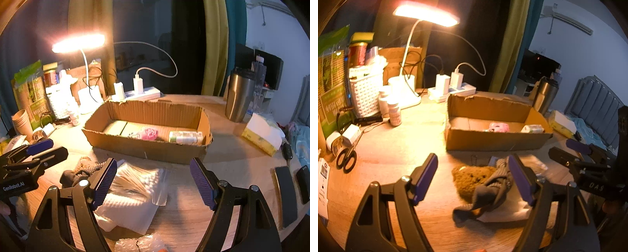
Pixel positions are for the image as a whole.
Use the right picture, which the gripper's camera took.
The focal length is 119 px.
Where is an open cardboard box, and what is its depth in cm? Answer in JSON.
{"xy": [496, 139], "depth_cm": 21.9}
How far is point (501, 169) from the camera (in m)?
0.162
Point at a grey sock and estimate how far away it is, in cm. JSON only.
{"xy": [492, 190], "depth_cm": 13.1}
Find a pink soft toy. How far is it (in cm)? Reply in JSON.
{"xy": [499, 127], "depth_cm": 27.4}
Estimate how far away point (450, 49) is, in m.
0.710
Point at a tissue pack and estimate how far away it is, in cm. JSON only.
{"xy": [533, 128], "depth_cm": 27.0}
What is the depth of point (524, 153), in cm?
27.2
